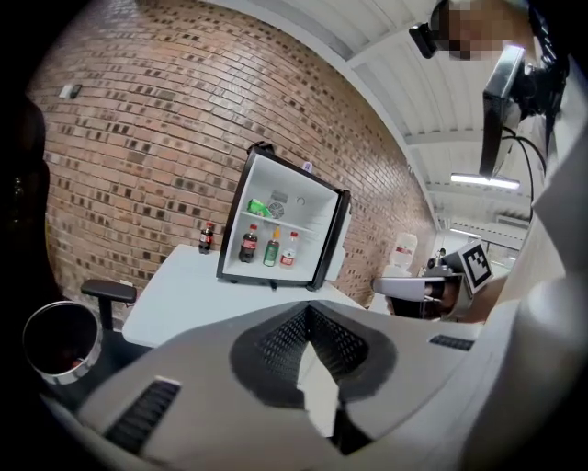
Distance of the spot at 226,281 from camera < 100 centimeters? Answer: Yes
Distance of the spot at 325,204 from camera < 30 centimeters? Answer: No
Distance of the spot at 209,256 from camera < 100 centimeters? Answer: Yes
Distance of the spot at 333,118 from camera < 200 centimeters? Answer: Yes
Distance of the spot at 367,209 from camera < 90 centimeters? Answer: No
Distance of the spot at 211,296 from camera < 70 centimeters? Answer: Yes
